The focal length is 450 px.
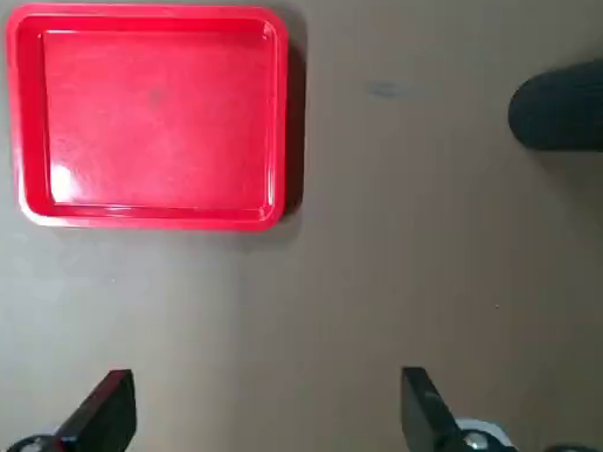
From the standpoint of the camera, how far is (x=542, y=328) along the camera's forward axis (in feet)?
2.015

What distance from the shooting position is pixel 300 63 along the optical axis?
55.0 centimetres

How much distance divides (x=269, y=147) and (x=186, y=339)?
0.928 feet

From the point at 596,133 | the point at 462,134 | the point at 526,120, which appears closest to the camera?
the point at 596,133

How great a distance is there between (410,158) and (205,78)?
0.904 feet

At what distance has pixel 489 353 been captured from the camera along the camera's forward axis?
62.0cm

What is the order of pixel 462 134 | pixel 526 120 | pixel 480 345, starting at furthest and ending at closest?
1. pixel 480 345
2. pixel 462 134
3. pixel 526 120

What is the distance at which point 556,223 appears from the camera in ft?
1.928

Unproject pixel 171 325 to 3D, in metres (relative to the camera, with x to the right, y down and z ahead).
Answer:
(-0.176, 0.134, 0.613)

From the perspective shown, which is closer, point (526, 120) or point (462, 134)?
point (526, 120)

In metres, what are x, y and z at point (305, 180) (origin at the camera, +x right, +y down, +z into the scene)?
(0.005, -0.058, 0.577)

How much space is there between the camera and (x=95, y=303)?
60.6 centimetres

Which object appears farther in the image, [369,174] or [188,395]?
[188,395]

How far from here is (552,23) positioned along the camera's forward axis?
1.779ft

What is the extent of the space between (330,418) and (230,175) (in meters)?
0.363

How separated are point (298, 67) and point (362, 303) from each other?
1.034 ft

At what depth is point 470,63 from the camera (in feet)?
1.807

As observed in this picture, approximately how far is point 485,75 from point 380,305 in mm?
321

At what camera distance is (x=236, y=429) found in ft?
2.101

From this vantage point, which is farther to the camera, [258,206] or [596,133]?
[258,206]

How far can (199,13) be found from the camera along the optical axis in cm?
51.0

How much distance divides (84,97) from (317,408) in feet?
1.686

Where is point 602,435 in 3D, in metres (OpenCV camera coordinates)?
(0.421, 0.293, 0.642)
